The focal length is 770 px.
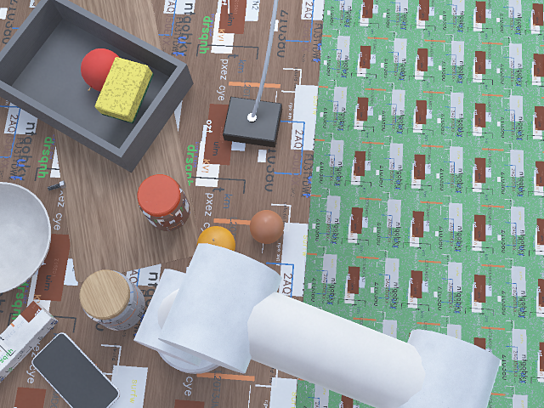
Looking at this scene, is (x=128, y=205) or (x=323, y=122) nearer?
(x=128, y=205)

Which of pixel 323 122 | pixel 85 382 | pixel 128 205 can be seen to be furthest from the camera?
pixel 323 122

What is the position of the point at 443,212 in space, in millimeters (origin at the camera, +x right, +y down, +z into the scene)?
(471, 22, 2120)

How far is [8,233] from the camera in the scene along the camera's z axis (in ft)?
4.39

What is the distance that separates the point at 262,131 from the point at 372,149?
901 millimetres

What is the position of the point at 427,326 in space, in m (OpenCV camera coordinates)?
(0.408, 0.323, 2.028)

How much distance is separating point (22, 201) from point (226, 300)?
0.66 meters

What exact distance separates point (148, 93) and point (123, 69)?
0.09 m

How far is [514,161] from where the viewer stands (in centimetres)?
215.1

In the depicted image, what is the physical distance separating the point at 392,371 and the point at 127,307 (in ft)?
1.71

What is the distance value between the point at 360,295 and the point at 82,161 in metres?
0.95

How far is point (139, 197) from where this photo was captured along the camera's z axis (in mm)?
1247

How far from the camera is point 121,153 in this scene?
4.244 feet

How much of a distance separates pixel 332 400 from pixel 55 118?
42.07 inches

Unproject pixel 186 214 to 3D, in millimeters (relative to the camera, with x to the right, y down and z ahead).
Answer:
(-144, 18, 1308)

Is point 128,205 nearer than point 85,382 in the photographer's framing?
No

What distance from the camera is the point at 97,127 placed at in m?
1.39

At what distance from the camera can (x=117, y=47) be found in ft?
4.69

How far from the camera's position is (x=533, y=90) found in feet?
7.26

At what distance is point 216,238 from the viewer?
1.26 m

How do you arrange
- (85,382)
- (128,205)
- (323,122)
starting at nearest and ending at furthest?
1. (85,382)
2. (128,205)
3. (323,122)

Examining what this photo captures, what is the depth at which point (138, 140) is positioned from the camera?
131.8 centimetres
